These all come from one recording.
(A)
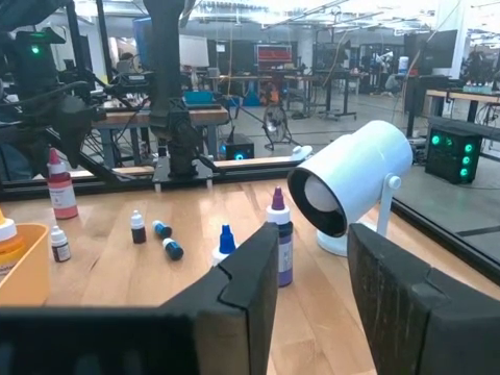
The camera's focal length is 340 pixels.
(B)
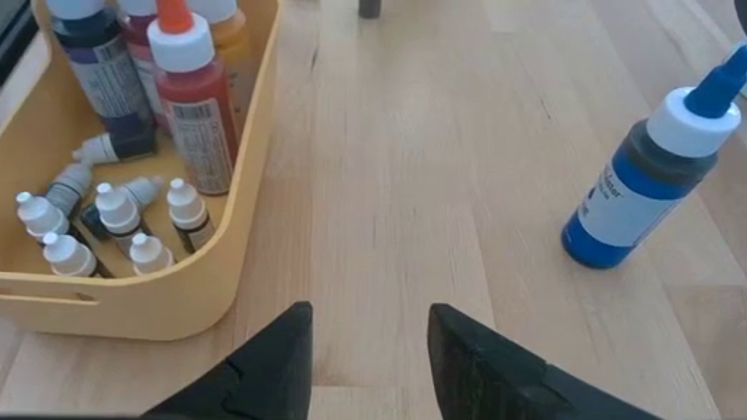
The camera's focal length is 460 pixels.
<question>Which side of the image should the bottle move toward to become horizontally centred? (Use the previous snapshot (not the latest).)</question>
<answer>right</answer>
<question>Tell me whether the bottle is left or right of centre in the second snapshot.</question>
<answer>right</answer>
